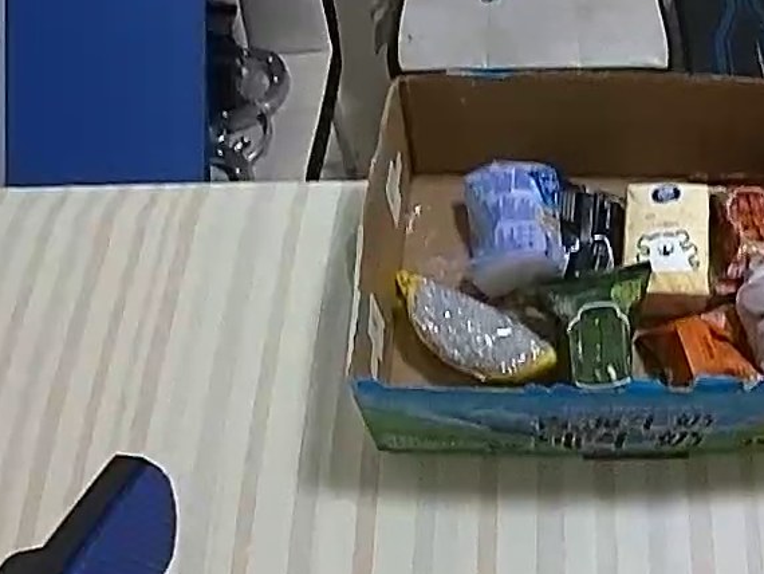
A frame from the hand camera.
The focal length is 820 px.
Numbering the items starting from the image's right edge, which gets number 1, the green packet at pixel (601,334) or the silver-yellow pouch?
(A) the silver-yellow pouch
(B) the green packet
B
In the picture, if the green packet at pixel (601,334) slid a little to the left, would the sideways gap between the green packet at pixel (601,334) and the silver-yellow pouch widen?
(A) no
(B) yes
A
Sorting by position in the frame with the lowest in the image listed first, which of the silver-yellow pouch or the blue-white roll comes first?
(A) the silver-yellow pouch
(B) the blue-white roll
A
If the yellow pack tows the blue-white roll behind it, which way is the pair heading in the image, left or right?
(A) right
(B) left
A
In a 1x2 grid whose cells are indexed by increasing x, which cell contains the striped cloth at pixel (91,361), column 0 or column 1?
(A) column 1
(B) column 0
B
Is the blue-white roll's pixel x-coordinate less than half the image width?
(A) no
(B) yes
A
